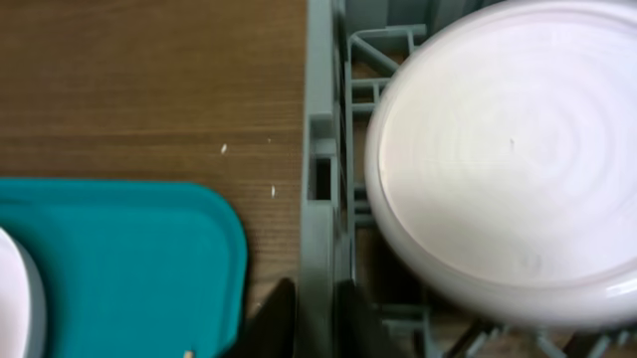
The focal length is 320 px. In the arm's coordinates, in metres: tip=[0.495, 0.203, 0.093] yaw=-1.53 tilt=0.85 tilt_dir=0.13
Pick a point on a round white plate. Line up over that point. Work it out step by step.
Round white plate: pixel (23, 309)
Where the gripper would land: (333, 306)
Error right in the image ≈ -0.176 m
Error up in the image ≈ -0.003 m
Image right, in the arm's axes = (cos(yaw), sin(yaw)) = (cos(-1.53), sin(-1.53)) = (0.041, -0.999)
Image up, in the arm's axes = (-sin(yaw), cos(yaw)) = (0.999, 0.041)
Move = error right * image right + error up * image up = -0.176 * (0.041, -0.999) + (-0.003) * (0.999, 0.041) = (-0.010, 0.176) m
Goal = tip + move = (0.495, 0.203) + (-0.010, 0.176) = (0.485, 0.379) m
Length of the move = sqrt((-0.010)^2 + 0.176^2) = 0.176 m
Lined up before the move (within 0.02 m)? 0.176 >= 0.02, so no
